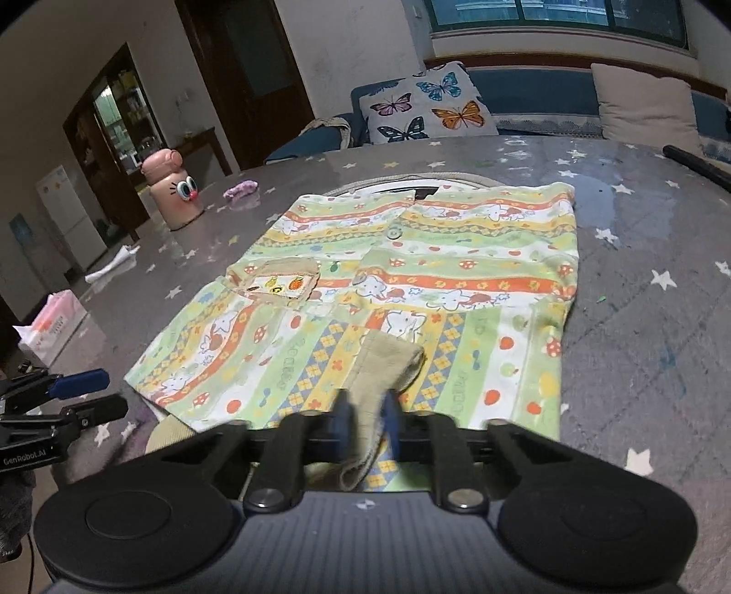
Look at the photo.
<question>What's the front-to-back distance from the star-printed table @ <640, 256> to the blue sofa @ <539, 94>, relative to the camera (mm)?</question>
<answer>~1065 mm.</answer>
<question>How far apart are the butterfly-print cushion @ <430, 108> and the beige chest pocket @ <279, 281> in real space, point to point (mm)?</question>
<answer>~1474 mm.</answer>
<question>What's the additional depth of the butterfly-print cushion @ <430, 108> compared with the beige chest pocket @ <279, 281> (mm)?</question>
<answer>~1062 mm.</answer>
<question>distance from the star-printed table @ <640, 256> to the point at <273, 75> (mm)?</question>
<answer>~2710 mm.</answer>
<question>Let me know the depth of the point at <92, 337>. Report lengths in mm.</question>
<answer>~350 mm.</answer>
